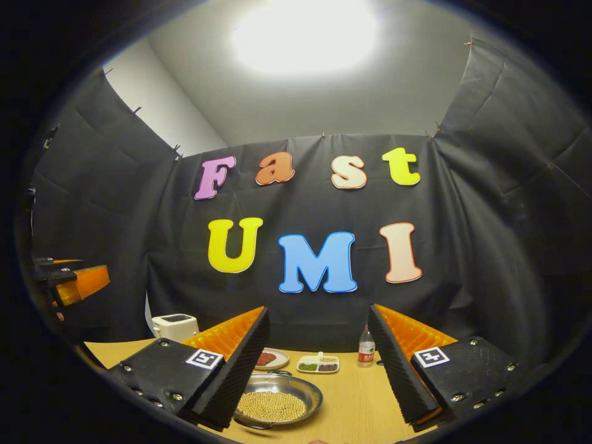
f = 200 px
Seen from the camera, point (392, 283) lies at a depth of 0.76 meters.
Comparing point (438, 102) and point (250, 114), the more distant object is point (250, 114).
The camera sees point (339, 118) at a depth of 2.56 meters.
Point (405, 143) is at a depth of 1.02 meters.
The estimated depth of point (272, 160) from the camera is 1.20 meters.
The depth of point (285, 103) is 2.36 meters.
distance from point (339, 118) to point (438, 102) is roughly 1.57 meters
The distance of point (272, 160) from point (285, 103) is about 1.88 meters.
